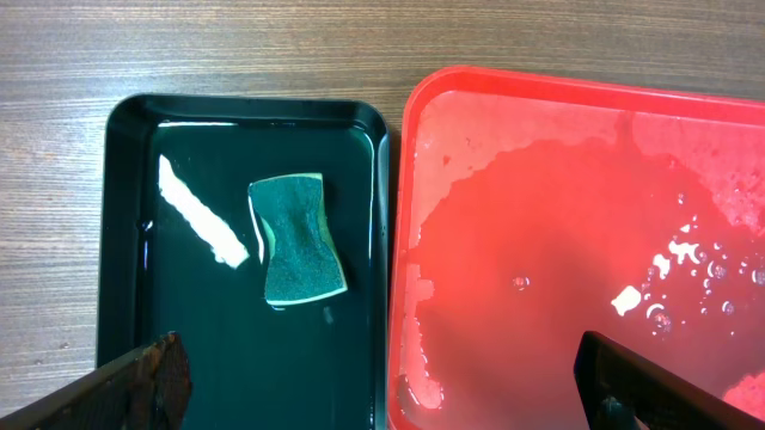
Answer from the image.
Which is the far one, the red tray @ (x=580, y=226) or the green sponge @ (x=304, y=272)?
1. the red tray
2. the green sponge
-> 1.
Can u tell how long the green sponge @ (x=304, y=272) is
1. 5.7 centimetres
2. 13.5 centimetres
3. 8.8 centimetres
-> 3.
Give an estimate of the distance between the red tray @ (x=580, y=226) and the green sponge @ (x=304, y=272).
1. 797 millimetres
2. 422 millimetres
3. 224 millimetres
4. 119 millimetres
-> 3.
